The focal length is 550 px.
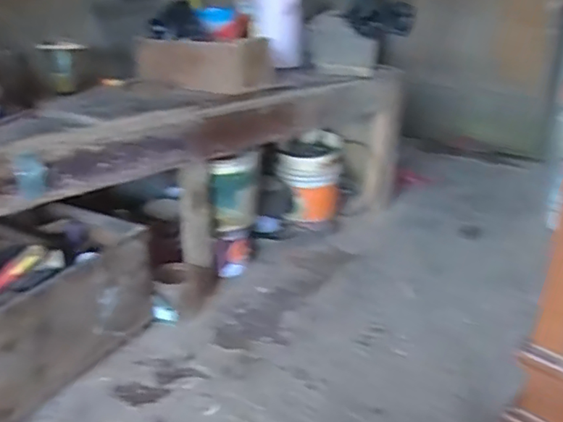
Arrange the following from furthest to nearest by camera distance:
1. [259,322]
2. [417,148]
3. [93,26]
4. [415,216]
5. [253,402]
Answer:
1. [417,148]
2. [415,216]
3. [93,26]
4. [259,322]
5. [253,402]

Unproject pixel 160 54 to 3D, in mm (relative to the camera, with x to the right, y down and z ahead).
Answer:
(-259, -336, 1162)

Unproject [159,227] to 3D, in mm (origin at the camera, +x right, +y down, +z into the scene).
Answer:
(-279, 38, 1253)

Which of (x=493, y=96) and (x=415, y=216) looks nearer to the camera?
(x=415, y=216)

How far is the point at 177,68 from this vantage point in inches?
45.61

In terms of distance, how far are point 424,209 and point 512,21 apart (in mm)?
1069

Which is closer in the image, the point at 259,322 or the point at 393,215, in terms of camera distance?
the point at 259,322

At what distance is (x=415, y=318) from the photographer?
1.183m

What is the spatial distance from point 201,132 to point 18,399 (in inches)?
21.86

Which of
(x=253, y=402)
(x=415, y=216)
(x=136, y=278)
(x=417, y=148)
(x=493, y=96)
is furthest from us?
(x=493, y=96)

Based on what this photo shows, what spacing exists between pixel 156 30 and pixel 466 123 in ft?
5.393

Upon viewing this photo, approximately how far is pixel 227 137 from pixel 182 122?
0.389 feet

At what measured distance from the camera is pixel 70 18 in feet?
4.048

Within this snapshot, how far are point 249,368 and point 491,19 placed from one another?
184.4 cm

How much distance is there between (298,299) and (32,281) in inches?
22.51

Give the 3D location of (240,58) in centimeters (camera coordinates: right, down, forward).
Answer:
(-8.4, -30.9, 110.5)

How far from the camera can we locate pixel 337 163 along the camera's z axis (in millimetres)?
1486

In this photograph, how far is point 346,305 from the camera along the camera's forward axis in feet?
4.028

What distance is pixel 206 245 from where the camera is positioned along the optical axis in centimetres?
124.8

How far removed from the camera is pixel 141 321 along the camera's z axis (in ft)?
3.697

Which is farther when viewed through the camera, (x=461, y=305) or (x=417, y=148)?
(x=417, y=148)

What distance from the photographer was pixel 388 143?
1618 mm

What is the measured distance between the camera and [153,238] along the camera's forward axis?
123.4 cm
